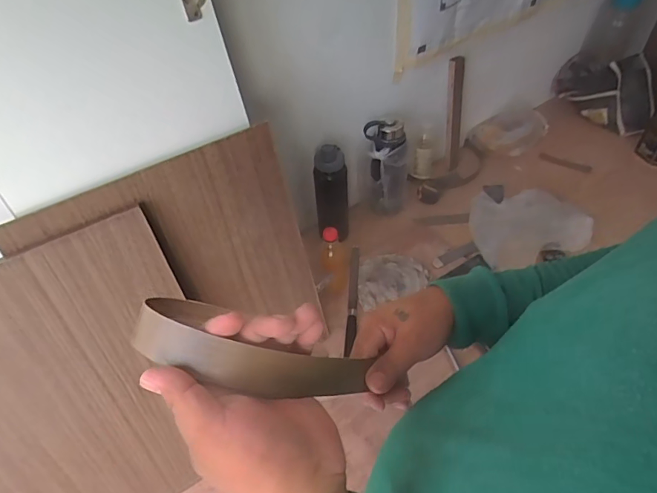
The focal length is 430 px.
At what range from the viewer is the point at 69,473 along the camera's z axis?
620 millimetres

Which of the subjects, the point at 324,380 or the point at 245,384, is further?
the point at 324,380

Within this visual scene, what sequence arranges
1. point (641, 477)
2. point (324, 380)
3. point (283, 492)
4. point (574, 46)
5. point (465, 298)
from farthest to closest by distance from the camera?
point (574, 46)
point (465, 298)
point (324, 380)
point (283, 492)
point (641, 477)

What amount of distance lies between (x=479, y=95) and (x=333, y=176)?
0.527m

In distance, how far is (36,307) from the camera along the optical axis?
21.64 inches

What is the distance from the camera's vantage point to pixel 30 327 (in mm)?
551

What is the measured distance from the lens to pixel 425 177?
1.244 meters

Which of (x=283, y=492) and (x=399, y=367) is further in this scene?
(x=399, y=367)

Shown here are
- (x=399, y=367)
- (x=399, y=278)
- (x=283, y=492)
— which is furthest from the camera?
(x=399, y=278)

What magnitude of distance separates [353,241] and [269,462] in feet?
2.766

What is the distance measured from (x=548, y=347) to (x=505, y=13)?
101.9 centimetres

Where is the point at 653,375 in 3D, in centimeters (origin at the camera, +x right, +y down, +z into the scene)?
(13.3, 5.3, 18.0)

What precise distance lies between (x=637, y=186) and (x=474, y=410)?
116.3 cm

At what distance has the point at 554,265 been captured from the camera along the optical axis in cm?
44.8

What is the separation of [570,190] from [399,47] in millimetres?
614

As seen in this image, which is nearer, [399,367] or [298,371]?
[298,371]

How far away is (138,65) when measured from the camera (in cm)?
63.6

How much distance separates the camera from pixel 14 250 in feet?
1.783

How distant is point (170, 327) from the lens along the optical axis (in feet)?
0.896

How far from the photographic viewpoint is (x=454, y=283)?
426mm

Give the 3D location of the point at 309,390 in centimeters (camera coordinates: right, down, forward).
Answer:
(-1.4, 10.0, 30.1)

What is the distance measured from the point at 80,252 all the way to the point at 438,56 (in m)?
0.855

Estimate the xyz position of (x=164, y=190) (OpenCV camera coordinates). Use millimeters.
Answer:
(-233, -79, 608)
